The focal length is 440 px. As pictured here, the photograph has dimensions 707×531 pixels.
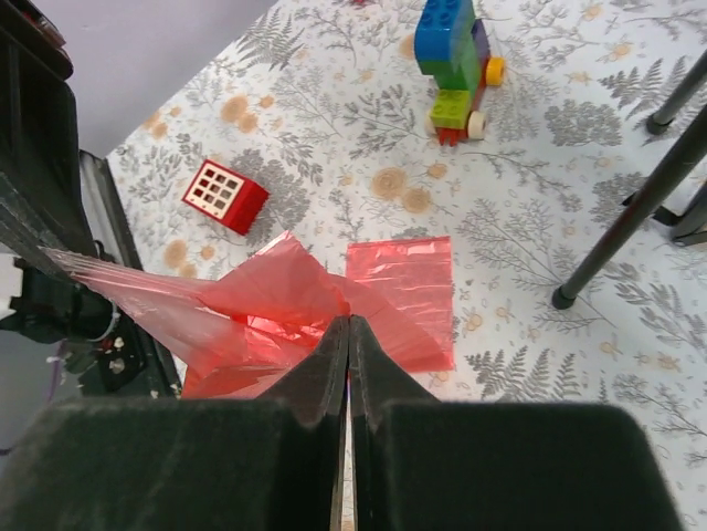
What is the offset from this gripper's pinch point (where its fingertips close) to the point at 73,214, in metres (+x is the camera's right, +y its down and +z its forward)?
(-0.091, -0.038, -0.007)

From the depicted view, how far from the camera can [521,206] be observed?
41.7 cm

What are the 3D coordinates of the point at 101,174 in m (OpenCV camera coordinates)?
(-0.415, -0.157, 0.705)

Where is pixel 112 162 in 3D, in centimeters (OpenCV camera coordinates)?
(-39.0, -17.4, 69.3)

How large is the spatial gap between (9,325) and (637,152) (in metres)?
0.658

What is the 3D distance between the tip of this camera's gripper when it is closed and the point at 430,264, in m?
0.299

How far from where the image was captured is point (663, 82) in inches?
15.63

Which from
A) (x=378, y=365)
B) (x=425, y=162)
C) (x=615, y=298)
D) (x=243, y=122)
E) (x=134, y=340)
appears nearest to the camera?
(x=378, y=365)

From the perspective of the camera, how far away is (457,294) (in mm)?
418

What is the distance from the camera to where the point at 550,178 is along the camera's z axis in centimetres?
41.4

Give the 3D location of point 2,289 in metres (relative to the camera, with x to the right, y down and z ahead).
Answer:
(-0.361, 0.019, 0.441)

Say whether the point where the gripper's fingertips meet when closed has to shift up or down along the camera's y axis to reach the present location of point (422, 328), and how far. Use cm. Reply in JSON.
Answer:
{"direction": "down", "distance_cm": 3.7}

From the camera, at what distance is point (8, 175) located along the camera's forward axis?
4.82 inches

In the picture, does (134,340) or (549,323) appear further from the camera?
(134,340)

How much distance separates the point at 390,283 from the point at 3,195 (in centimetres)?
35.5

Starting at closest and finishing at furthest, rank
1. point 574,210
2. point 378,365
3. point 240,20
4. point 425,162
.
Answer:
point 378,365 < point 574,210 < point 425,162 < point 240,20

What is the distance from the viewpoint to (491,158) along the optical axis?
44.3 centimetres

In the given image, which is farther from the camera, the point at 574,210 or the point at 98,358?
the point at 98,358

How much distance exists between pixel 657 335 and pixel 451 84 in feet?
0.937

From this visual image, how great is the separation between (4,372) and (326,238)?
1.833 feet

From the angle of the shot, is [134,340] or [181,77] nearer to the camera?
[134,340]

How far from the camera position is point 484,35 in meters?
0.426

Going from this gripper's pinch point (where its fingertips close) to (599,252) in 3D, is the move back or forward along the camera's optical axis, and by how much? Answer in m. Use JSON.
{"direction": "forward", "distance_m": 0.134}

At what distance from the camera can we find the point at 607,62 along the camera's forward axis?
16.66 inches

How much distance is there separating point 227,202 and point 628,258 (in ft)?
1.390

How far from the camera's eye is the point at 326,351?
0.110 metres

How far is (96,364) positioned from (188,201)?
0.255m
